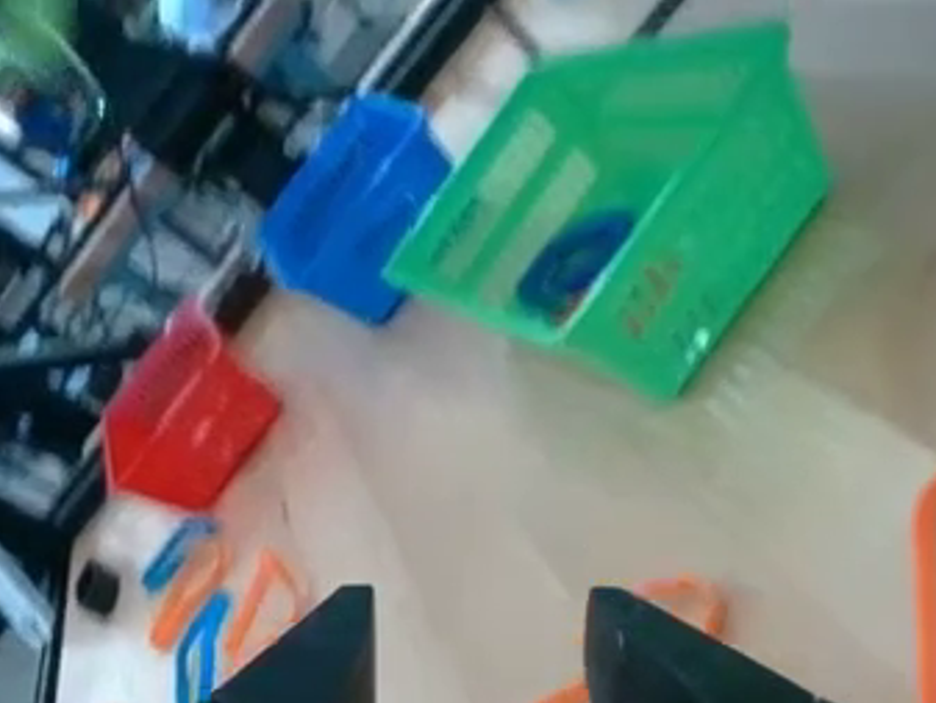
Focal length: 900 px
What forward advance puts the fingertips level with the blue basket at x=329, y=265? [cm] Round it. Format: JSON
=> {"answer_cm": 38}
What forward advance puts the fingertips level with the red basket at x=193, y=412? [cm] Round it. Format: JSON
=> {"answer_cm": 41}
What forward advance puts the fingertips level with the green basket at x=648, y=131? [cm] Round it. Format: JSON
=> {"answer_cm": 28}
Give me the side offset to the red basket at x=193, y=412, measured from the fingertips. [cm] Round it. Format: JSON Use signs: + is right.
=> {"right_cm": -14}
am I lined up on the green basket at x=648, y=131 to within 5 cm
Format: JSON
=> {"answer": false}
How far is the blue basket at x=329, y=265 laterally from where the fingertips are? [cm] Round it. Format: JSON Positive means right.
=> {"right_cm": -5}
